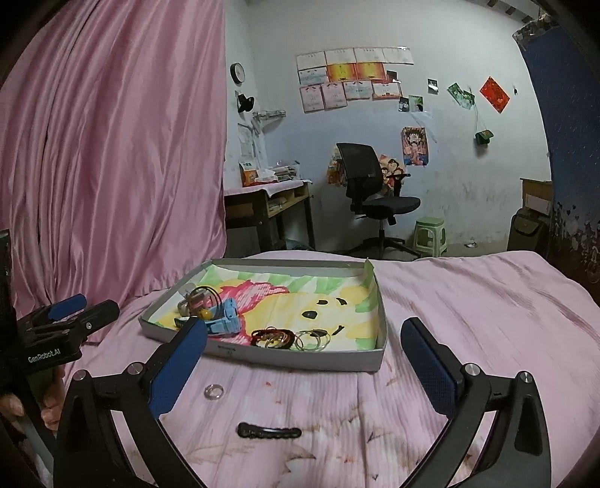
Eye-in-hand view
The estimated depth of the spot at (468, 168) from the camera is 168cm.
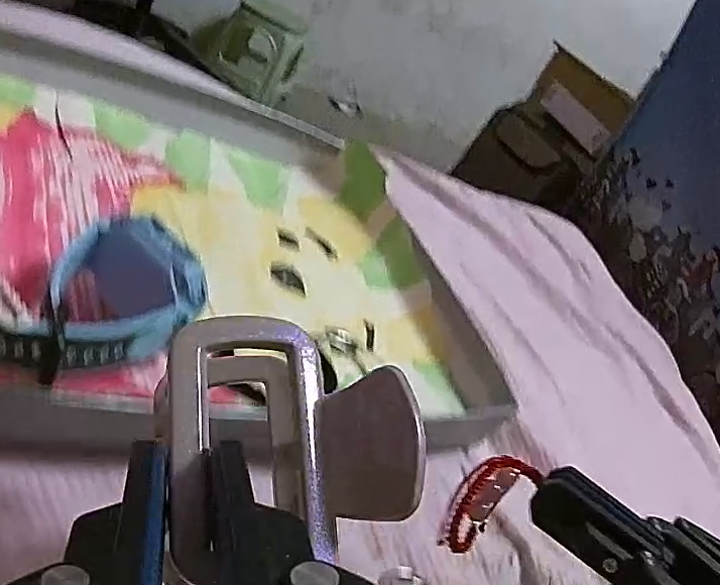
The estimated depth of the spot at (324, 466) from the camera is 13cm.
